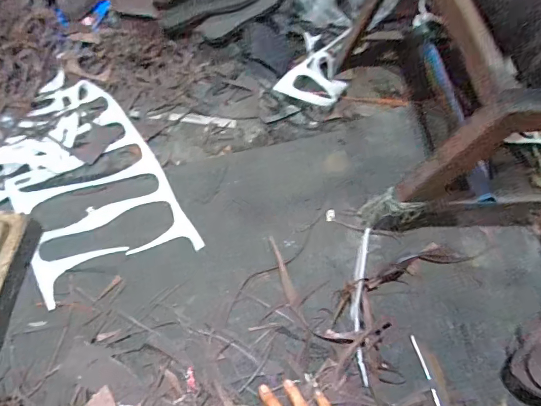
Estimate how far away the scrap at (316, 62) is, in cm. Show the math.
Opposite edges: (273, 86), (347, 86)
Real size ≈ 15.7 cm
Size in the image = 347 - 273 = 74 px
Focal length ≈ 400 px
Distance = focal length · real size / size in the image = 400 · 15.7 / 74 = 84.9 cm
